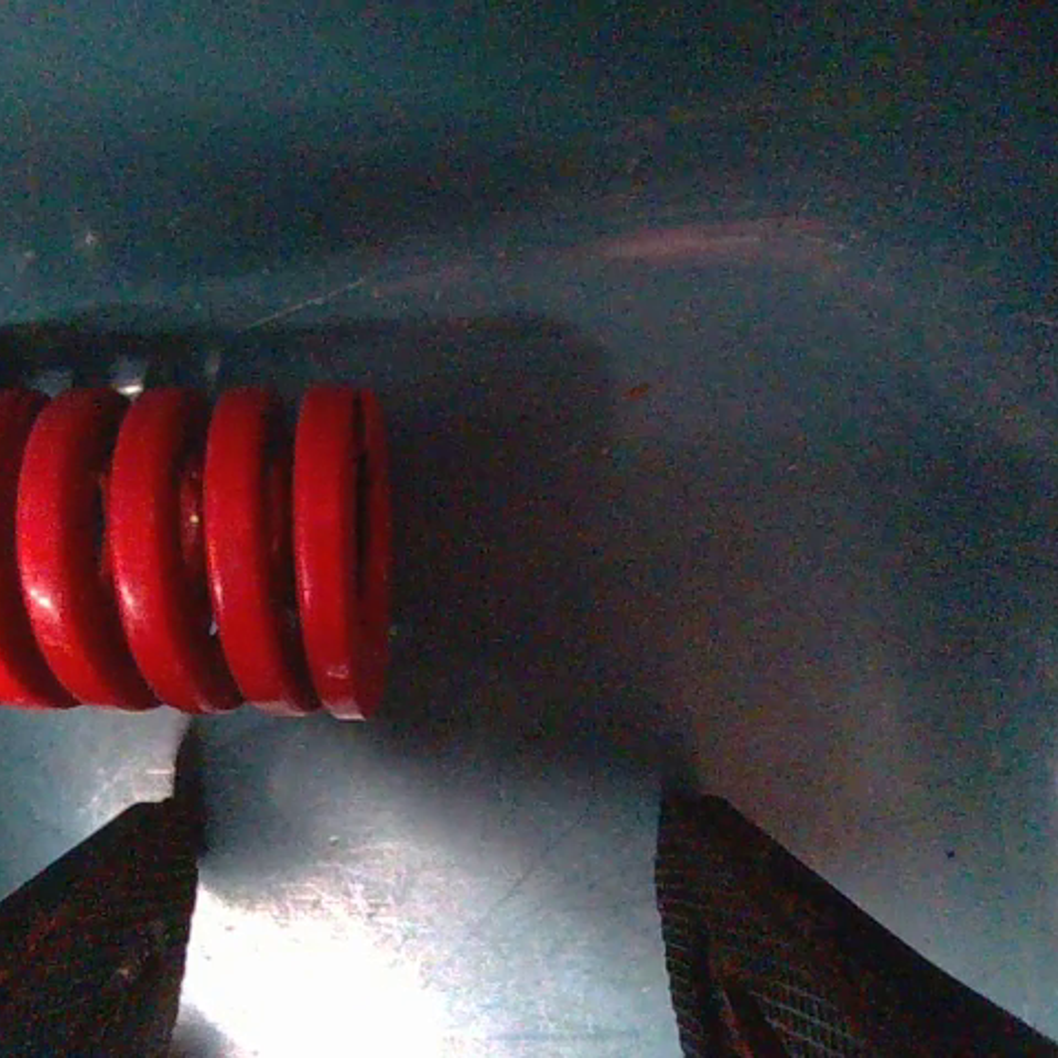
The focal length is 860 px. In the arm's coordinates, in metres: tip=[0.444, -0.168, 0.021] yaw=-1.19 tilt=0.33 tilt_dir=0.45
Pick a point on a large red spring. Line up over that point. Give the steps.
Large red spring: pixel (60, 554)
Spot straight below the gripper: (422, 838)
Error right in the image ≈ -0.029 m
Error up in the image ≈ 0.035 m
Image right, in the arm's axes = (cos(yaw), sin(yaw)) = (cos(-1.19), sin(-1.19)) = (0.372, -0.928)
Image up, in the arm's axes = (-sin(yaw), cos(yaw)) = (0.928, 0.372)
Move = error right × image right + error up × image up = -0.029 × (0.372, -0.928) + 0.035 × (0.928, 0.372) = (0.022, 0.040) m
Goal = tip + move = (0.444, -0.168) + (0.022, 0.040) = (0.466, -0.128) m
Distance to move = √(0.022² + 0.040²) = 0.046 m
Lined up before the move (within 0.02 m)? 0.046 ≥ 0.02, so no
